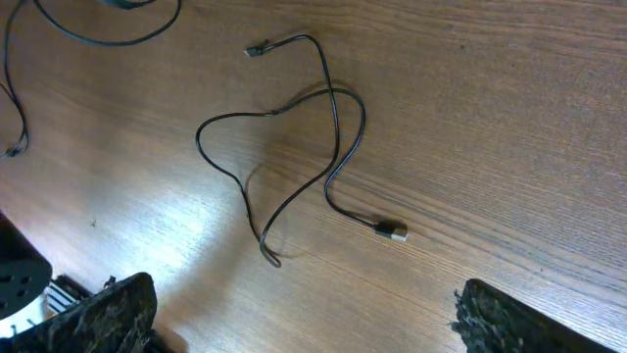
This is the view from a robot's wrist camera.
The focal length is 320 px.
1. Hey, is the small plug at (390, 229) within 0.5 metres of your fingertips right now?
yes
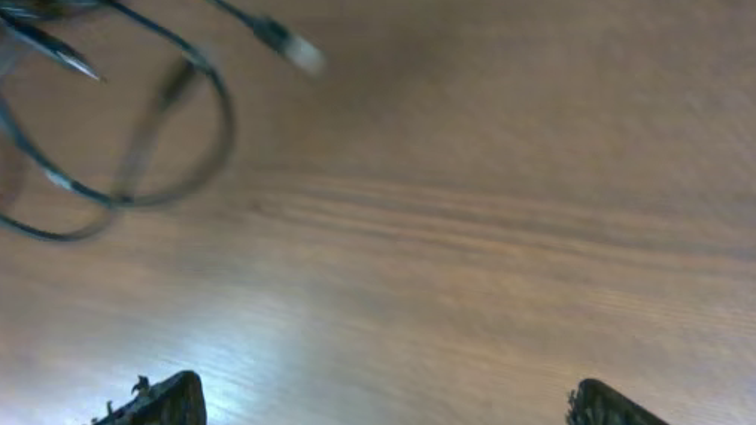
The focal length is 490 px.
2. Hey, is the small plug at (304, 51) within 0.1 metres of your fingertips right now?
no
